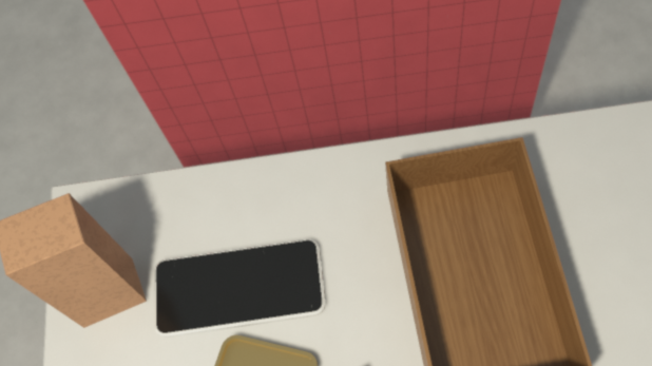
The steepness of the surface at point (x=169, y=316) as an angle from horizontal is 0°.
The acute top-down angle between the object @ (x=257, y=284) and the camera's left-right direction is 6°.
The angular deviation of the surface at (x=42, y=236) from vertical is 90°.
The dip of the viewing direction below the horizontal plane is 62°.
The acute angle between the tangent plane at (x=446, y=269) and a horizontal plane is 0°.
